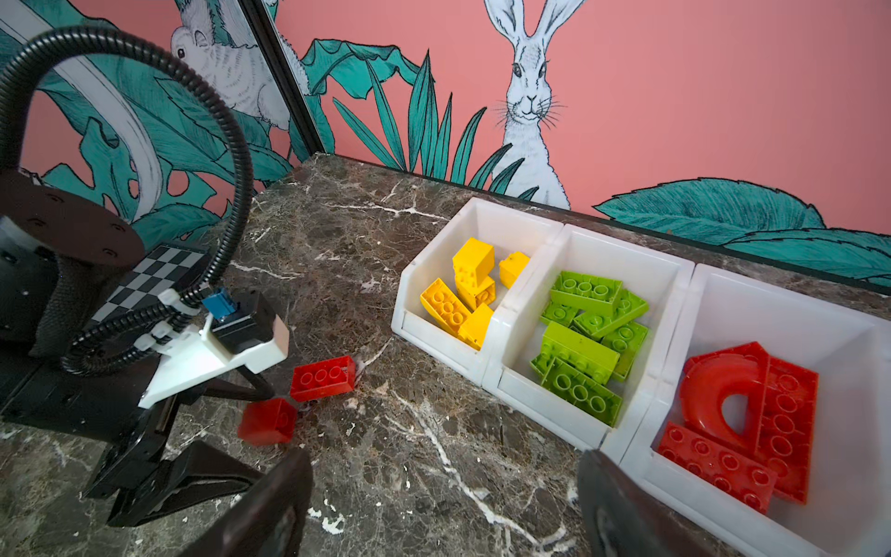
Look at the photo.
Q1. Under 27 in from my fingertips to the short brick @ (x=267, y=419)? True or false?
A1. True

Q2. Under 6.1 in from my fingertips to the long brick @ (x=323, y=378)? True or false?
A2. False

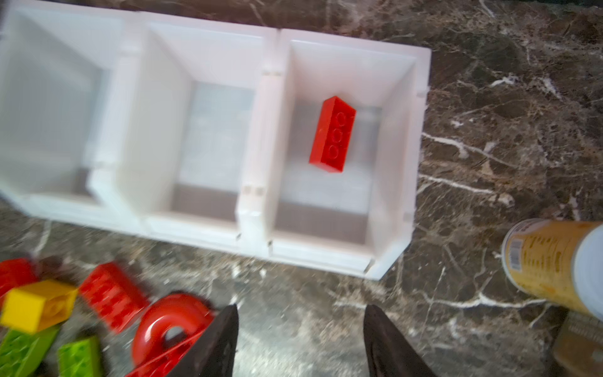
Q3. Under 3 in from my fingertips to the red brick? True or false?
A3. False

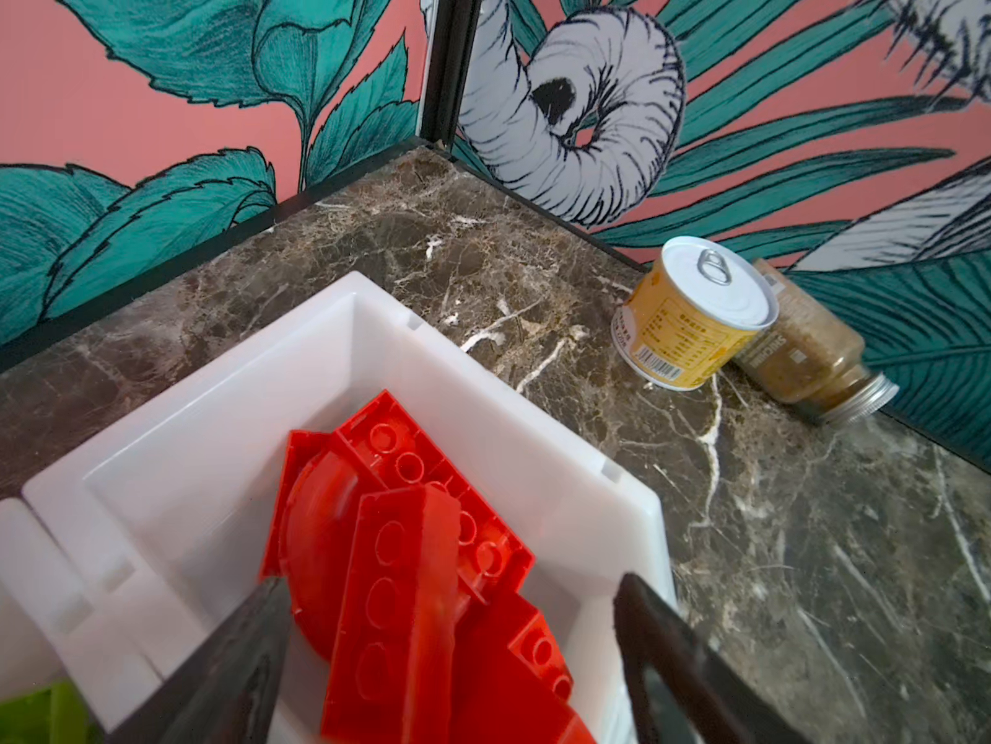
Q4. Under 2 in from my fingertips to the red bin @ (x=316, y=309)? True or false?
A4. False

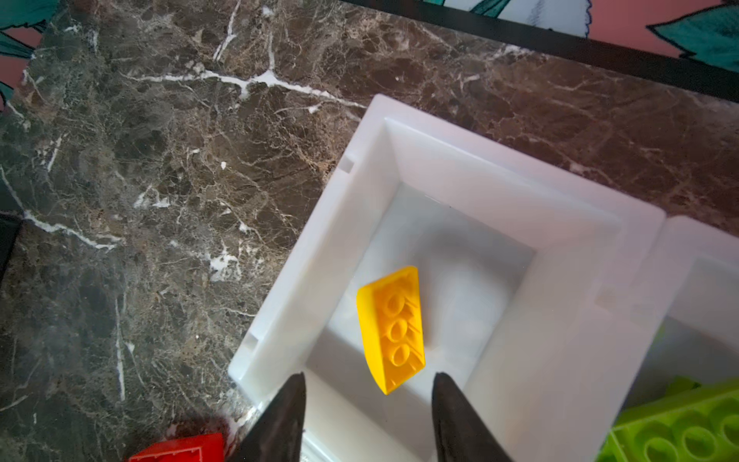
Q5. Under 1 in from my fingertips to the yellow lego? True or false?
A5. False

